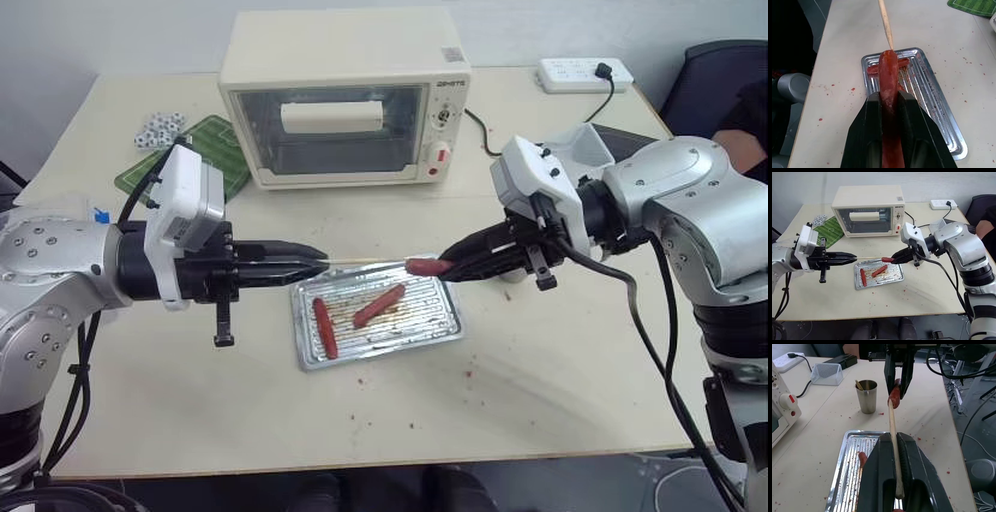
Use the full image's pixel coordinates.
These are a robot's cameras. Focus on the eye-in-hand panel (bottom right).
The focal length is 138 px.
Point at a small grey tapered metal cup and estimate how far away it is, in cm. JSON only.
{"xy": [867, 396], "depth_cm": 36.1}
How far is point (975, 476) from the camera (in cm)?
40.0
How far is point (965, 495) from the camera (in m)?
0.23
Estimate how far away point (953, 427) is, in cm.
35.8
